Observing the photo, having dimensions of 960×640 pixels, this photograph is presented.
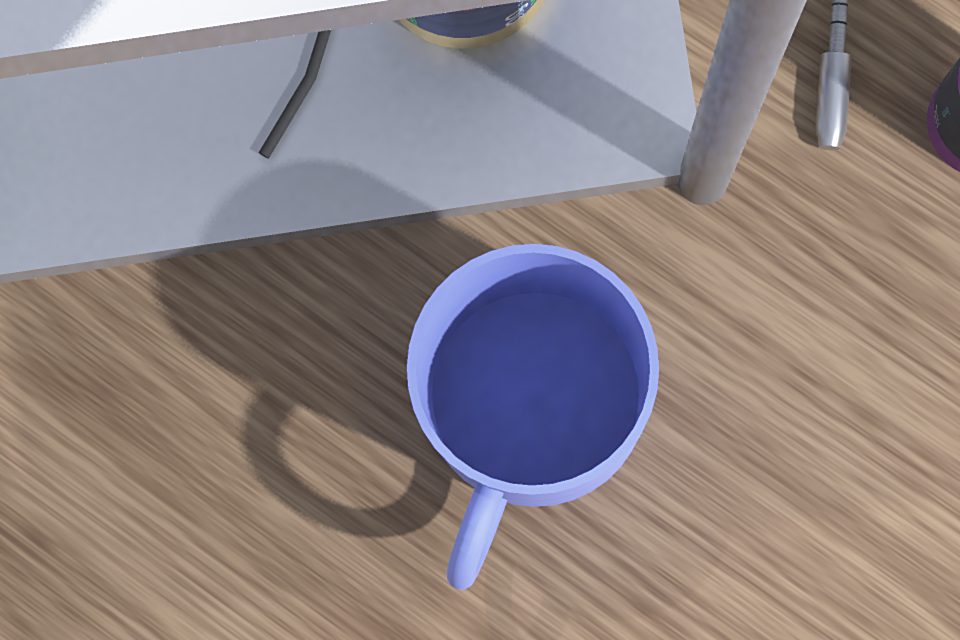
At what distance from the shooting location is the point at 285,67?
761mm

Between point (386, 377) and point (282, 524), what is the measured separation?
0.070 meters

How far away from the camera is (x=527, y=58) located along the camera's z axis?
2.485 ft

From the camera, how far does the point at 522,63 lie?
757 mm

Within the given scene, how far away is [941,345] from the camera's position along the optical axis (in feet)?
2.471

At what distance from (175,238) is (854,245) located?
10.41 inches

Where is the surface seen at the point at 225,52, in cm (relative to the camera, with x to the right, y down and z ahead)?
(-10.0, -10.5, 76.3)

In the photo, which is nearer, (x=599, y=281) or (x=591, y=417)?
(x=599, y=281)

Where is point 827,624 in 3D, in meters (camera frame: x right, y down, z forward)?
(0.132, 0.116, 0.740)

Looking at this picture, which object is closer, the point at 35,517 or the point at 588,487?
the point at 588,487

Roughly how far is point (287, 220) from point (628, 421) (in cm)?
15.3

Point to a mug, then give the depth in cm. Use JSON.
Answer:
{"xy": [529, 383], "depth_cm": 75.3}

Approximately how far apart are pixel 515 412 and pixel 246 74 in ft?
0.554

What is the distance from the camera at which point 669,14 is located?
0.758 m

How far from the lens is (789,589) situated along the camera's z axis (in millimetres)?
743

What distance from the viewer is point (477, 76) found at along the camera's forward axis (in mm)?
757

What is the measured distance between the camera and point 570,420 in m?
0.751
